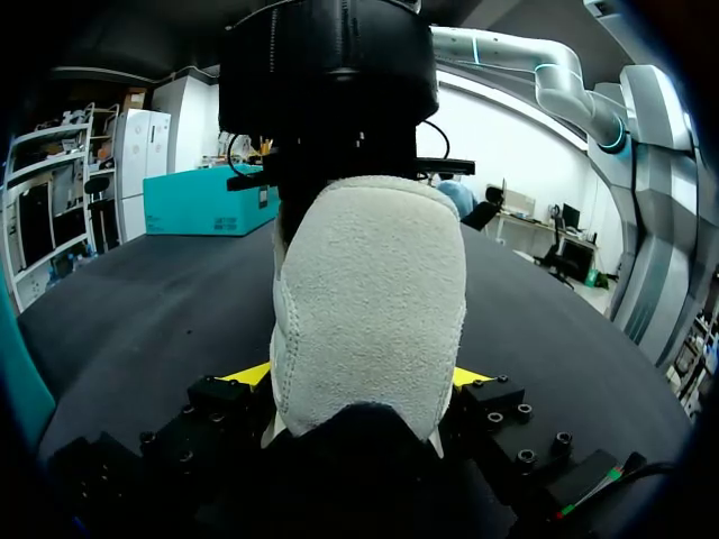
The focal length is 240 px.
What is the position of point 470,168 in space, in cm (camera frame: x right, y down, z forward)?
(6.1, -5.7, 10.8)

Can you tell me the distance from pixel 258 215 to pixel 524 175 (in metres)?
3.977

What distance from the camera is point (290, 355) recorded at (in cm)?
7.2

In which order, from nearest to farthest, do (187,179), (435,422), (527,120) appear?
(435,422)
(187,179)
(527,120)

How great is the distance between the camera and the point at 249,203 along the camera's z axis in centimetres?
42.9

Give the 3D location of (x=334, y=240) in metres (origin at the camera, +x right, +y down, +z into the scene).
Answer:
(-0.007, -0.011, 0.075)

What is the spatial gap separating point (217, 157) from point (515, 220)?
4.351 meters

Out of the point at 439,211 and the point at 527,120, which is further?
the point at 527,120

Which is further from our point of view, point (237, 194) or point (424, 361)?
point (237, 194)

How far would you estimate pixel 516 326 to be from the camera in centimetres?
21.7

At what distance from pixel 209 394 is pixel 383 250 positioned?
0.261 ft

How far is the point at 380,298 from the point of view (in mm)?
71

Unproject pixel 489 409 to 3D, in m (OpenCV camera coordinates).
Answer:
(0.048, 0.049, 0.067)

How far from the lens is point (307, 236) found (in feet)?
0.256

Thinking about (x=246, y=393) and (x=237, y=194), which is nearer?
(x=246, y=393)

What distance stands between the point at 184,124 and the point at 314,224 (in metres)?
3.747

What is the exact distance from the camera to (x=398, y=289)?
72 mm

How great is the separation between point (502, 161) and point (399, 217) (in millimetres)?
3860

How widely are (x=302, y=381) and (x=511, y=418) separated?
0.251ft

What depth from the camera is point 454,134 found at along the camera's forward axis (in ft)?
8.804

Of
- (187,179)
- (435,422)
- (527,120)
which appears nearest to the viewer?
(435,422)

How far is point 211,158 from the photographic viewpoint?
2.693 metres

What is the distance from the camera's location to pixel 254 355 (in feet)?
0.498
